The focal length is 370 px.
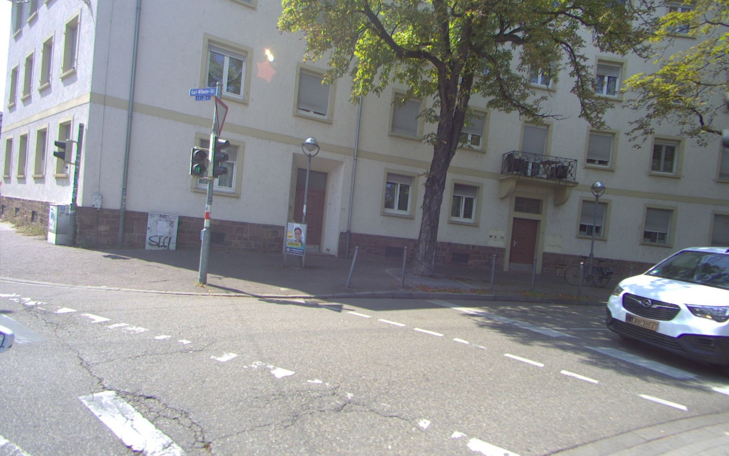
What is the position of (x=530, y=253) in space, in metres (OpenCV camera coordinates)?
(7.41, 0.65, 16.83)

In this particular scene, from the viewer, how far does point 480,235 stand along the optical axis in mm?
16065

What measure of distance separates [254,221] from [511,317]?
8.76 meters

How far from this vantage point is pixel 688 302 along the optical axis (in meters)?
5.29

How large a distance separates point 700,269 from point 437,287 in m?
5.41

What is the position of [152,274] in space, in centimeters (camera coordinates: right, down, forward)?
(-480, 78, 843)

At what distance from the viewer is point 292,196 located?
44.7 feet

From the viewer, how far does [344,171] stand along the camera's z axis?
14112mm

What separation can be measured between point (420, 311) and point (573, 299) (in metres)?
5.95

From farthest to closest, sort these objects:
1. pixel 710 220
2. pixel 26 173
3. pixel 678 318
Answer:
pixel 710 220, pixel 26 173, pixel 678 318

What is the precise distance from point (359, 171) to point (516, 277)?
284 inches

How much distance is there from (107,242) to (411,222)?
33.7 feet

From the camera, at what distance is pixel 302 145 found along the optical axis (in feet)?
35.5

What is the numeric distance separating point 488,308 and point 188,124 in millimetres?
10137

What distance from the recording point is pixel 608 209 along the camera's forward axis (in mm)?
16904

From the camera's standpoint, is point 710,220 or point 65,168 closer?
point 65,168

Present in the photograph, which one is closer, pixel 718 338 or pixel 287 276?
pixel 718 338

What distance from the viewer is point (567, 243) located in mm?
16770

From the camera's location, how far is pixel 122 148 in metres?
10.7

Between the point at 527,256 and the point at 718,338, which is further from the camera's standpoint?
the point at 527,256

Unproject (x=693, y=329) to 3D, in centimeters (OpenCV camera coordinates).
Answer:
(446, 120, 510)

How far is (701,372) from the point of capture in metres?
5.32

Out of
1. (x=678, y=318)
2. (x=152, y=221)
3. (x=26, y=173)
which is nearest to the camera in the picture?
(x=678, y=318)
